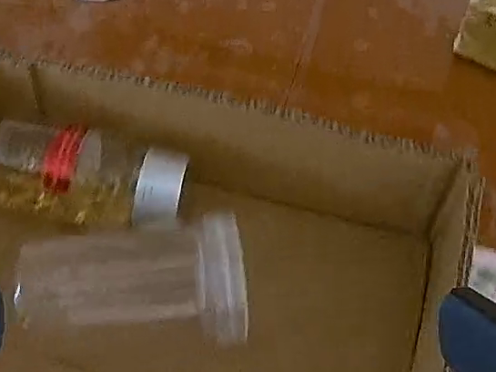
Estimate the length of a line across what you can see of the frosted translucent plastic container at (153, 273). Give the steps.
True span ≈ 8.9 cm
Edge pixels: (15, 279), (245, 279)
Apparent span = 245 − 15 = 230 px
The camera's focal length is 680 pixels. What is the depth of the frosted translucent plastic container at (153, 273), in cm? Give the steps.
Distance = focal length × true span / apparent span = 680 × 8.9 / 230 = 26.3 cm
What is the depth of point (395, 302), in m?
0.298
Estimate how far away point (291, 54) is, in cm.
42.3
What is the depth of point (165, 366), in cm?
27.8
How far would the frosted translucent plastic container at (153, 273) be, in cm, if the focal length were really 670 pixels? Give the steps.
Distance = focal length × true span / apparent span = 670 × 8.9 / 230 = 25.9 cm
